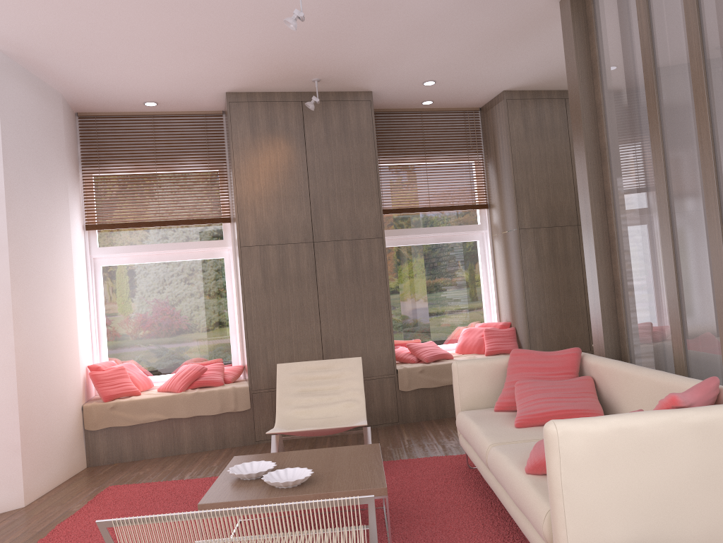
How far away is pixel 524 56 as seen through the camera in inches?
219

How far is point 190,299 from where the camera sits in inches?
249

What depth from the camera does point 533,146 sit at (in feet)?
21.3

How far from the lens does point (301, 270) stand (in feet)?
19.3

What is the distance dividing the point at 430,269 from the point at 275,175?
6.83ft

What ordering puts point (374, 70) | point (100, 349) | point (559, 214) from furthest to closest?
point (559, 214) > point (100, 349) > point (374, 70)

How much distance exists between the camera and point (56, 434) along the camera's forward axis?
191 inches

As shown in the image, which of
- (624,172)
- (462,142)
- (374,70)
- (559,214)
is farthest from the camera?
(462,142)

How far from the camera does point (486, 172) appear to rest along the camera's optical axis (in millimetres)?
6992

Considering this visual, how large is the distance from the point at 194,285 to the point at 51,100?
2.12 m

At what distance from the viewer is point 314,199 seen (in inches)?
234

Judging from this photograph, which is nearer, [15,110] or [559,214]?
[15,110]

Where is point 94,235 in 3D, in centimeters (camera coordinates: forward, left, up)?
(607, 258, 35)

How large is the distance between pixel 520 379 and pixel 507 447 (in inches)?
38.4

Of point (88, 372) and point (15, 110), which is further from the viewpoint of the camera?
point (88, 372)

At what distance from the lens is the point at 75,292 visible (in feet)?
17.7

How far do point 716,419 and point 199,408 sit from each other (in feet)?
14.4

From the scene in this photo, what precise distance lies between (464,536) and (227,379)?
3.32 m

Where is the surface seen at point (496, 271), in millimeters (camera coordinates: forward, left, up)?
(6950, -1493, -4)

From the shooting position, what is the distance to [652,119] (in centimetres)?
345

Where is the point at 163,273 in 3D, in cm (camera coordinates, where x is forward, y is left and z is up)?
(627, 198, -2)

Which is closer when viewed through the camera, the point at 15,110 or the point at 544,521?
the point at 544,521

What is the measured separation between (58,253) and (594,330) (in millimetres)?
4235
